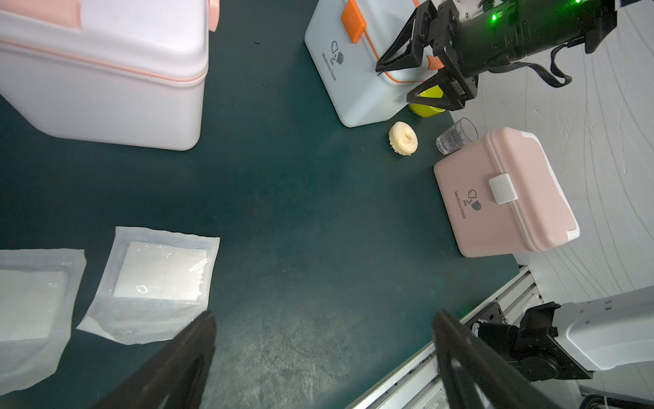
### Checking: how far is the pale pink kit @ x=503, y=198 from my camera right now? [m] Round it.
0.40 metres.

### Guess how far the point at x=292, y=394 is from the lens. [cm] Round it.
About 26 centimetres from the camera.

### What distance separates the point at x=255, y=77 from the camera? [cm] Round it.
Estimated at 38 centimetres.

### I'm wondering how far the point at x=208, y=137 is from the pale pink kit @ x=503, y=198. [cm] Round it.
It comes to 49 centimetres.

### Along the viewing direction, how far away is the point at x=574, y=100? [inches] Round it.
19 inches or so.

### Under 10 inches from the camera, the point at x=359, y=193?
No.

